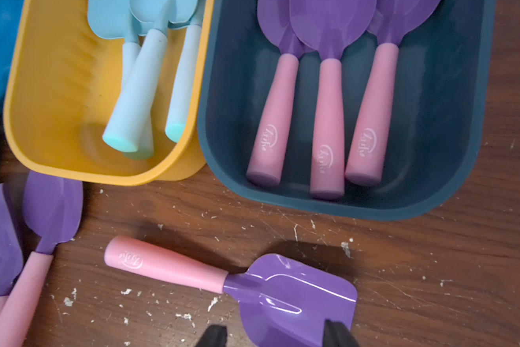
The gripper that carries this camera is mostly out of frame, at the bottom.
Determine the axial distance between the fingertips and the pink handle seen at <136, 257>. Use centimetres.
11.0 cm from the fingertips.

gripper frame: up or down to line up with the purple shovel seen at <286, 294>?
It's down in the gripper's frame.

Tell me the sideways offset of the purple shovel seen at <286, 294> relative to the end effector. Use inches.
Approximately 0.6 in to the right.

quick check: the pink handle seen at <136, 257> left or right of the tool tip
left

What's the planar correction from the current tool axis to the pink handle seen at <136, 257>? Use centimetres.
It's 10.9 cm to the left and 5.8 cm down in the gripper's frame.

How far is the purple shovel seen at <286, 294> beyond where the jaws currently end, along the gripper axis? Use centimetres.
Roughly 8.8 cm ahead of the tips.

